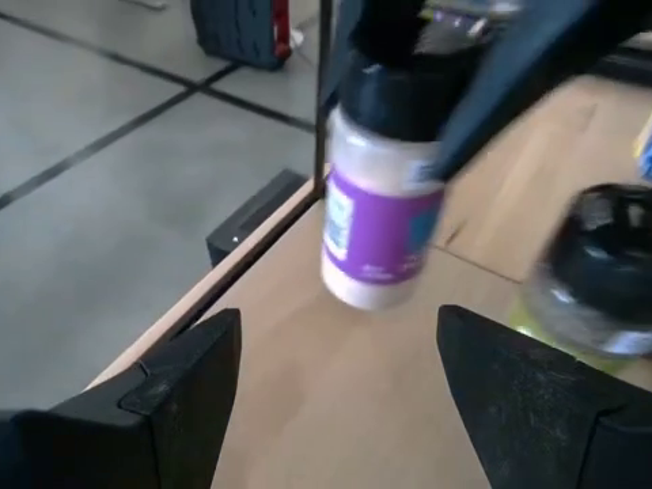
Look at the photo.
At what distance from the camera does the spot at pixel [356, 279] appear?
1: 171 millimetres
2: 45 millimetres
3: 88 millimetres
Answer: 1
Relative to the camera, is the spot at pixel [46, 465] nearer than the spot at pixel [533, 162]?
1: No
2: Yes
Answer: 2
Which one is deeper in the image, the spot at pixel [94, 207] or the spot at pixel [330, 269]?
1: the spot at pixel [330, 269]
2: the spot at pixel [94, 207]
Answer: 2
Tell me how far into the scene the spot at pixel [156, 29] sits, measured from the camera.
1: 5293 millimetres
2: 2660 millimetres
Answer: 2
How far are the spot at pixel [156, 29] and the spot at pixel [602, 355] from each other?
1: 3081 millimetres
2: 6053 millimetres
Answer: 1
